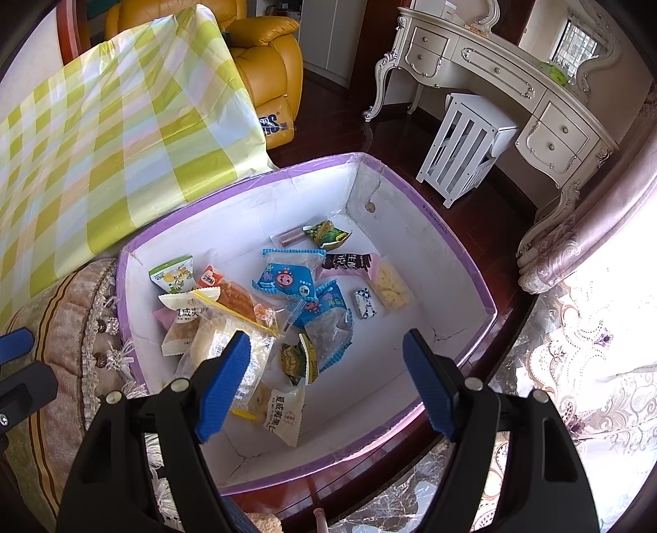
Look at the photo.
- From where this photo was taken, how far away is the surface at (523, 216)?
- 1.198 m.
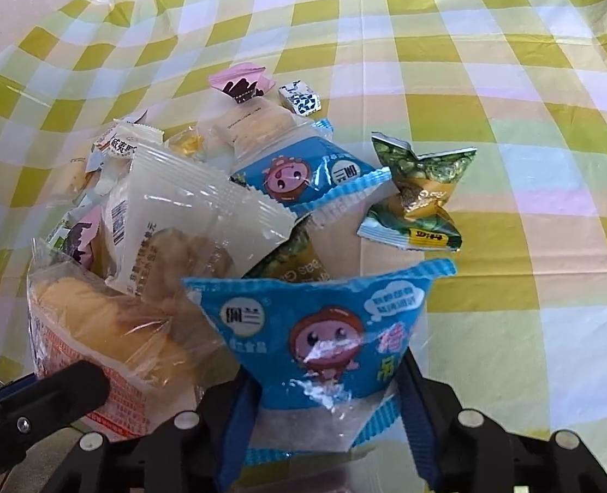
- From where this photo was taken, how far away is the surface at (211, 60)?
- 0.336 m.
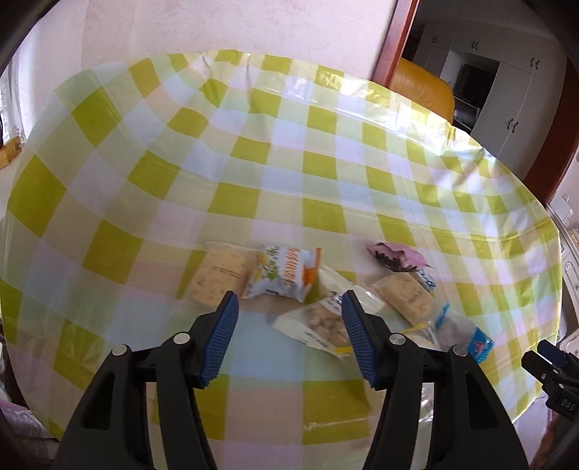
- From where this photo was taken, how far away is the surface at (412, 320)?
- 0.185 m.
